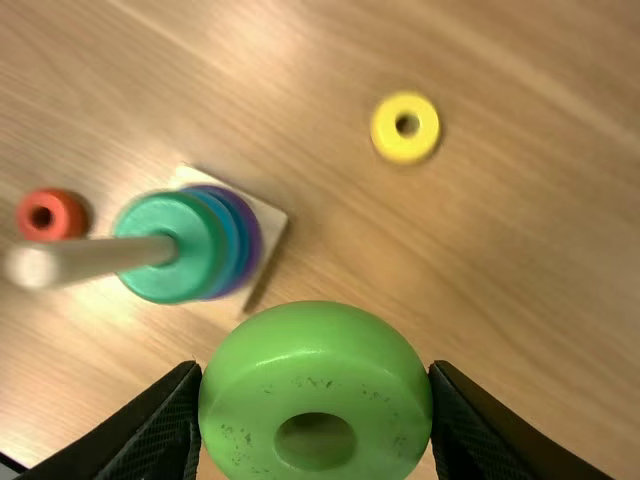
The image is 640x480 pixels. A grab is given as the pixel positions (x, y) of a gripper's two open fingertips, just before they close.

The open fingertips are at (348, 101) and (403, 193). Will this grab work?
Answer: No

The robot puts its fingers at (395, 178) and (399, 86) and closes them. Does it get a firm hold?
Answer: Yes

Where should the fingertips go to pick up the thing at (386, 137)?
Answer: [[367, 98], [435, 165]]

